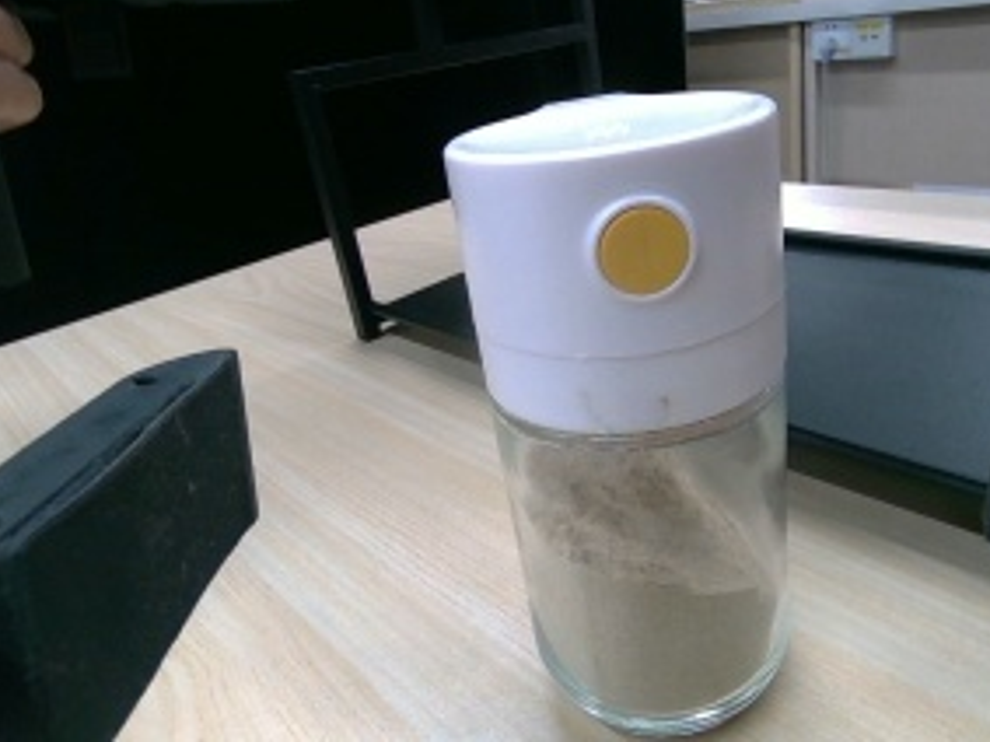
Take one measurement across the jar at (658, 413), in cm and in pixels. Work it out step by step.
Actual size ≈ 5.7 cm
Endpoints: (494, 420), (781, 409)
Size in pixels = √((781 − 494)² + (420 − 409)²) = 287 px
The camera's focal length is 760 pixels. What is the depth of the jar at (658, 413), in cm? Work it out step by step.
Distance from the camera = focal length × actual size / size in pixels = 760 × 5.7 / 287 = 15.1 cm
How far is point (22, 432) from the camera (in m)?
0.372
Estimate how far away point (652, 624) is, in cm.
15.7
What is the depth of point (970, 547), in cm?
21.5
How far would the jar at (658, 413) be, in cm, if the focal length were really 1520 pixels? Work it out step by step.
Distance from the camera = focal length × actual size / size in pixels = 1520 × 5.7 / 287 = 30.2 cm
